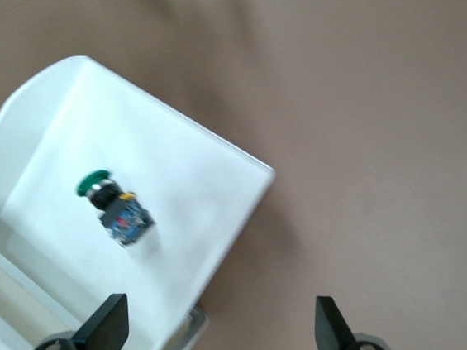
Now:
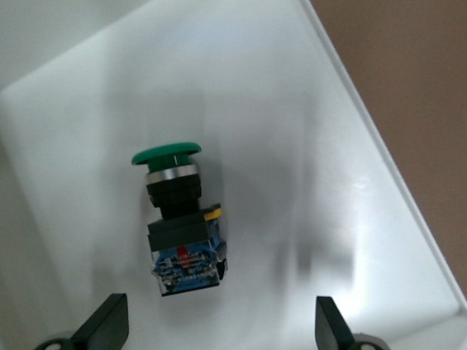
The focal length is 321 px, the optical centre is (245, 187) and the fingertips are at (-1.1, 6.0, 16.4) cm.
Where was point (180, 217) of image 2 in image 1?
[110, 204]
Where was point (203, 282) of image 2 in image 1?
[137, 229]
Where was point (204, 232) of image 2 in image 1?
[124, 205]
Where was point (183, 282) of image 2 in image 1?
[128, 234]
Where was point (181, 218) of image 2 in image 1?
[111, 204]
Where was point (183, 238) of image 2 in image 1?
[116, 213]
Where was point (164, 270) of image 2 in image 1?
[115, 234]
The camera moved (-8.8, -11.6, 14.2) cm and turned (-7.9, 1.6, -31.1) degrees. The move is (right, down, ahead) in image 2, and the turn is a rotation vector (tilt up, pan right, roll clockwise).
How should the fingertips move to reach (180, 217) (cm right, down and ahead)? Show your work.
Match in image 1: (110, 204)
Lens distortion: small
Without the rotation = (110, 204) rotated by (7.9, -1.6, 31.1) degrees = (120, 85)
Disparity in y = 85 − 217 = -132 px
Pixels from centre = 85 − 187 = -102 px
Depth = (focal length × move down − pixels from centre × move ahead) ÷ disparity = (321 × (-11.6) − (-102) × 14.2) ÷ (-132) = (-3723.6 − (-1448.4)) ÷ (-132) = -2275.2 ÷ (-132) = 17.2 cm
Right of the camera = (x − centre x) × depth ÷ focal length = (180 − 245) × 17.2 ÷ 321 = -3.5 cm
Down from the camera = (y − centre y) × depth ÷ focal length = (217 − 187) × 17.2 ÷ 321 = 1.6 cm
Offset = (right, down, depth) − fingertips = (-3.5, 1.6, 17.2) − (-1.1, 6.0, 16.4) = (-2.4, -4.4, 0.8) cm
Between the fingers? no
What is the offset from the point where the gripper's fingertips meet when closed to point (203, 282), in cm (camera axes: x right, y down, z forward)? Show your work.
Match in image 1: (137, 229)
Lens distortion: small
Without the rotation = (137, 229) rotated by (7.9, -1.6, 31.1) degrees = (132, 122)
Disparity in y = 122 − 282 = -160 px
Pixels from centre = 122 − 187 = -65 px
Depth = (focal length × move down − pixels from centre × move ahead) ÷ disparity = (321 × (-11.6) − (-65) × 14.2) ÷ (-160) = (-3723.6 − (-923)) ÷ (-160) = -2800.6 ÷ (-160) = 17.5 cm
Right of the camera = (x − centre x) × depth ÷ focal length = (203 − 245) × 17.5 ÷ 321 = -2.3 cm
Down from the camera = (y − centre y) × depth ÷ focal length = (282 − 187) × 17.5 ÷ 321 = 5.2 cm
Offset = (right, down, depth) − fingertips = (-2.3, 5.2, 17.5) − (-1.1, 6.0, 16.4) = (-1.2, -0.8, 1.1) cm
Between the fingers? maybe
